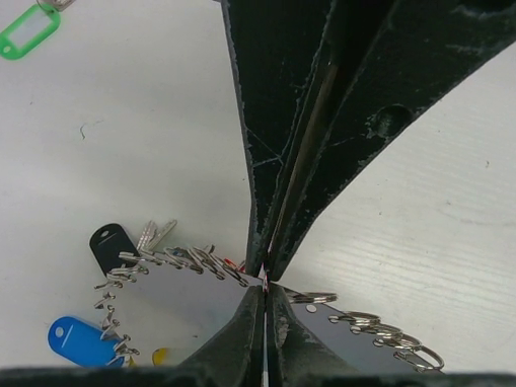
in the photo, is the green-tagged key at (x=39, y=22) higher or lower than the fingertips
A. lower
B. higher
B
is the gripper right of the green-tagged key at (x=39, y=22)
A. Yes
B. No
A
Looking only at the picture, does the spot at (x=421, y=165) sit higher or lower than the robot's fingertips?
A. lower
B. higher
B
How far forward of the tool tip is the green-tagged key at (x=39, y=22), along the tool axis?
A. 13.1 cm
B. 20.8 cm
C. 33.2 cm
B
